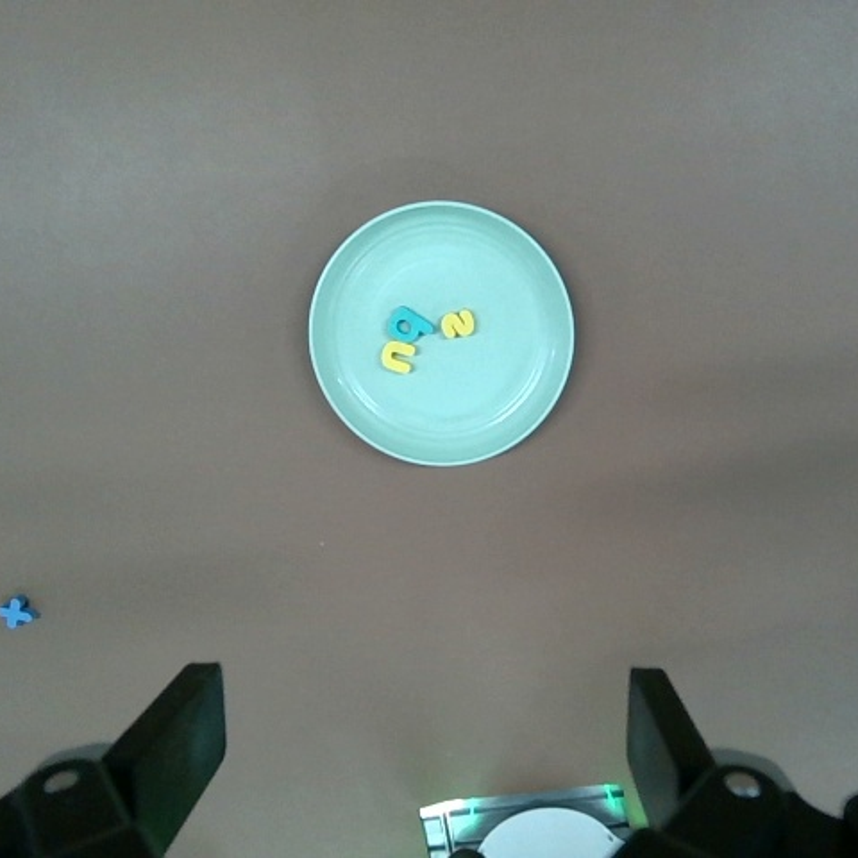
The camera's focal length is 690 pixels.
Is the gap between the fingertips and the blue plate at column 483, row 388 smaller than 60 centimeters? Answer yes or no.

Yes.

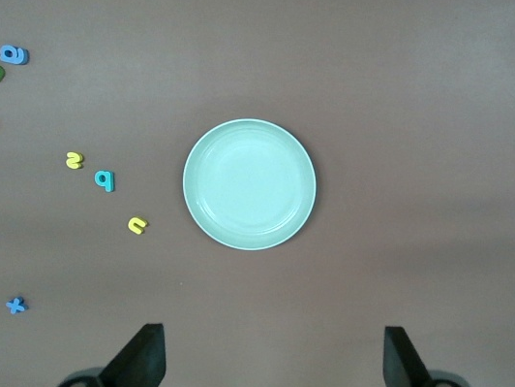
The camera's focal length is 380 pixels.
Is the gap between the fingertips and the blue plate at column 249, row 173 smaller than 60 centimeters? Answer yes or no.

Yes.

